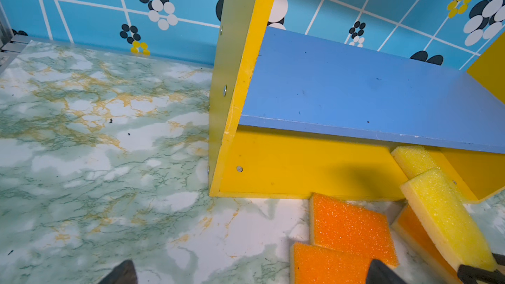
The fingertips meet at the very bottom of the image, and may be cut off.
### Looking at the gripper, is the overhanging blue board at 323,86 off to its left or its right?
It's right for the overhanging blue board at 323,86.

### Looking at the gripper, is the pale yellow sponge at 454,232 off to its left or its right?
It's right for the pale yellow sponge at 454,232.

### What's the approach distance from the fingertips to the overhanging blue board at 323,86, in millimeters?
Approx. 232 mm.

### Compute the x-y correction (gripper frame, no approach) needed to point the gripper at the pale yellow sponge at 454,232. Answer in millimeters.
It's 231 mm right and 119 mm down.

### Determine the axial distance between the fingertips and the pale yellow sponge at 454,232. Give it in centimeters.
Around 12.8 cm to go.

